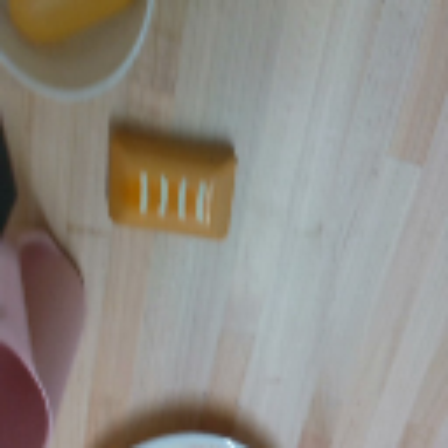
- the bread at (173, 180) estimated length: 89 mm
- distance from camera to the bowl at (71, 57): 294 mm
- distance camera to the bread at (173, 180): 312 mm
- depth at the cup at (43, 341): 278 mm
